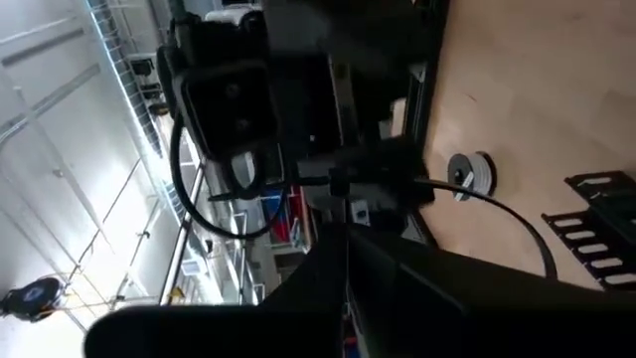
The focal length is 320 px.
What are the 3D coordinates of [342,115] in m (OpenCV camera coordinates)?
(0.012, -0.036, 0.174)

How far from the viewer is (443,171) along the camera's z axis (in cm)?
56.5

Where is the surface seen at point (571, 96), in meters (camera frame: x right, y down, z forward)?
(0.233, -0.078, 0.294)

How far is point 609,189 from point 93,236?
3717 millimetres

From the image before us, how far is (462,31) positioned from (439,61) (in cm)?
7.6

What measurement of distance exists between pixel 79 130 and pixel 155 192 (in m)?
1.279

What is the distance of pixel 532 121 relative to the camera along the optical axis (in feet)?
1.135

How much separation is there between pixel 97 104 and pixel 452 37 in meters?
3.775

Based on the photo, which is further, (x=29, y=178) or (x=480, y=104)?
(x=29, y=178)

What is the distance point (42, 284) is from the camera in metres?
2.149

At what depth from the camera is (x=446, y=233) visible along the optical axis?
586mm

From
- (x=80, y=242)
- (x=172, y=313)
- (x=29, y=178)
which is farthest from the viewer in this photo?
(x=80, y=242)

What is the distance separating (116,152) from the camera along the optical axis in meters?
3.507

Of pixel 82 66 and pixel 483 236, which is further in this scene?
pixel 82 66

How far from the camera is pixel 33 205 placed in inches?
95.97

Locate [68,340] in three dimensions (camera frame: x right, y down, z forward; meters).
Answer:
(-2.049, 1.290, 2.589)

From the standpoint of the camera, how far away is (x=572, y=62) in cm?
28.9

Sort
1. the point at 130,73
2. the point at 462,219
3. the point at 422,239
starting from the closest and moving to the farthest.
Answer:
the point at 462,219
the point at 422,239
the point at 130,73

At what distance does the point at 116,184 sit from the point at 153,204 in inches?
27.33

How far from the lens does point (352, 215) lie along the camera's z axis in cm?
19.4

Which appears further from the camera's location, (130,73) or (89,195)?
(130,73)

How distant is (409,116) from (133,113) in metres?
3.770

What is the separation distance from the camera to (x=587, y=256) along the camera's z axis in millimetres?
255
